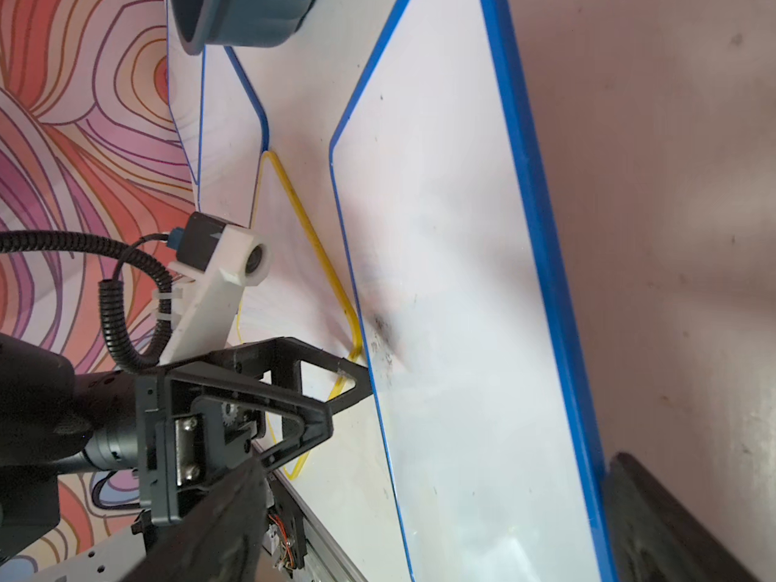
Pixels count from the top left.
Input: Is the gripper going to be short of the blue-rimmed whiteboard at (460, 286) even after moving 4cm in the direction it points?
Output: Yes
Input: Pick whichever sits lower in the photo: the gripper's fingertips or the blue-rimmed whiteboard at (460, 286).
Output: The gripper's fingertips
